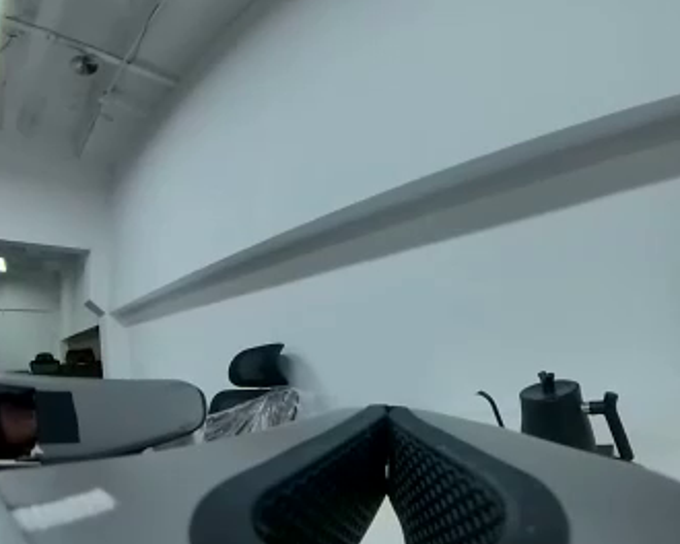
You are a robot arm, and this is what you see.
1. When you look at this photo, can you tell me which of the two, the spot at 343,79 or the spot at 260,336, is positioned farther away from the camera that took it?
spot at 260,336
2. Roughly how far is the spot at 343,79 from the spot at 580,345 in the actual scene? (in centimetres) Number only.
123.6
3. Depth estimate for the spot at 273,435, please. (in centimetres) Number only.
8.9
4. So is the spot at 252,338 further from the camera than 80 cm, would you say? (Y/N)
Y
